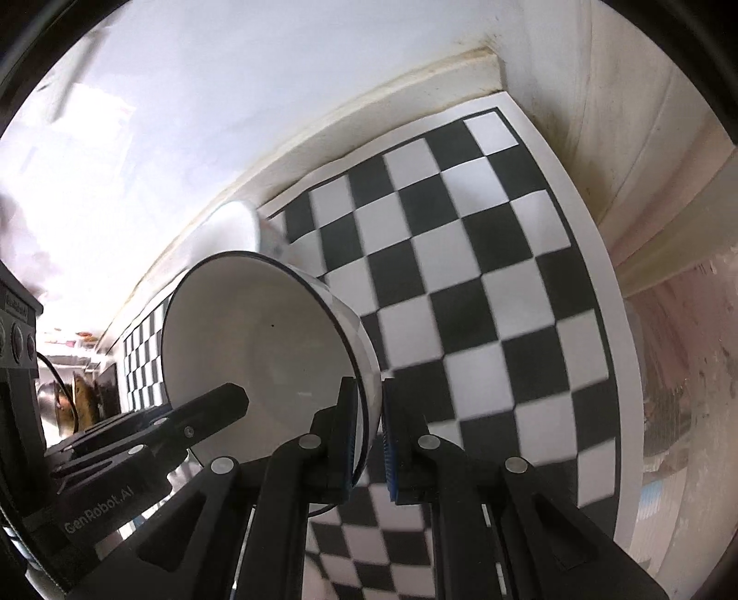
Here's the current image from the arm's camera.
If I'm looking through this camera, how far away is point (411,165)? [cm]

Around 20.6 cm.

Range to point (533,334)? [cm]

Estimated at 15.7 cm.

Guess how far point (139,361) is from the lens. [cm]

43.4 cm.

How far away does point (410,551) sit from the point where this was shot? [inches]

The depth is 6.7 in.

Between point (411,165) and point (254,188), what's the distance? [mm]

I get 155 mm.

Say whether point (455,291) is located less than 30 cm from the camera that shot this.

Yep

